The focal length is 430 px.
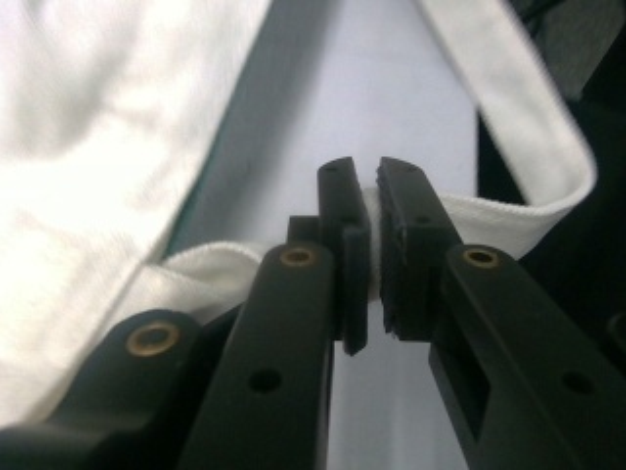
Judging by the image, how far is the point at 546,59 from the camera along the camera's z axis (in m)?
0.864

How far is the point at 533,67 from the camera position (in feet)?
0.480

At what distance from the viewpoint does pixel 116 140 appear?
110mm

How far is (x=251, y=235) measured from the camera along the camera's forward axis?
13.2 cm

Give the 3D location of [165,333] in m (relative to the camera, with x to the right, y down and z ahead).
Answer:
(-0.022, 0.015, 0.066)

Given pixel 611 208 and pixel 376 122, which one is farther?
pixel 611 208

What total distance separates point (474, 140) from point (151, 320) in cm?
12.6

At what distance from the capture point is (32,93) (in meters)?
0.110

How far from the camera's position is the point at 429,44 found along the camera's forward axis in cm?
16.2

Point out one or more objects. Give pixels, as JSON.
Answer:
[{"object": "white handle strap", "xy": [509, 210]}]

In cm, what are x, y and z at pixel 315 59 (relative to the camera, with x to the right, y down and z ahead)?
(0.1, -6.4, 15.4)

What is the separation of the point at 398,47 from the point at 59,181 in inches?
4.84

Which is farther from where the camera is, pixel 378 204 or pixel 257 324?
pixel 378 204

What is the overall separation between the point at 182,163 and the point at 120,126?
20 millimetres

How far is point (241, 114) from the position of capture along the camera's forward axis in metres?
0.144

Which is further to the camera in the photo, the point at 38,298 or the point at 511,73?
the point at 511,73

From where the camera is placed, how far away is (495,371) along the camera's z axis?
0.195 feet

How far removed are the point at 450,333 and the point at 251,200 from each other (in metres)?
0.077
